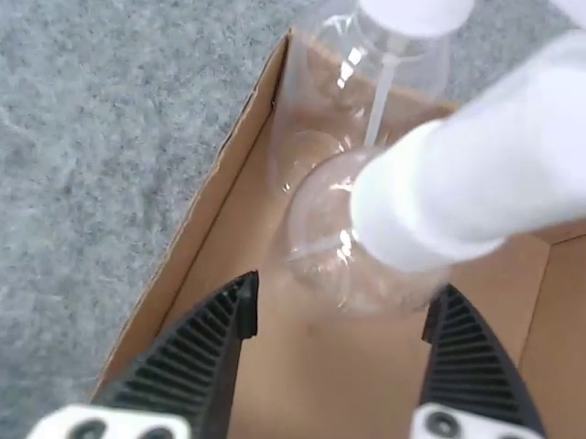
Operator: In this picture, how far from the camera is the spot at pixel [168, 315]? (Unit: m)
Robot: 0.230 meters
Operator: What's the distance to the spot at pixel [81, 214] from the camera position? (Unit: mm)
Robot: 245 millimeters
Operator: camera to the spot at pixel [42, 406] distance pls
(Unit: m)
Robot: 0.212 meters
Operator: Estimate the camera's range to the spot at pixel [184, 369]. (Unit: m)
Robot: 0.093 meters
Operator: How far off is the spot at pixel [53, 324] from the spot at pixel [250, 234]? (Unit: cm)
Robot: 11.4 centimeters
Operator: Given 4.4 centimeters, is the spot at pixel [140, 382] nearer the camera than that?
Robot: no
